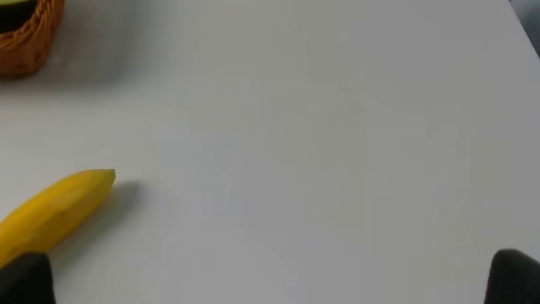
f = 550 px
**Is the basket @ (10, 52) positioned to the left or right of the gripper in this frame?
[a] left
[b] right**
a

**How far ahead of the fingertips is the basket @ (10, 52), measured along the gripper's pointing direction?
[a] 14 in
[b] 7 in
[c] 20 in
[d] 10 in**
a

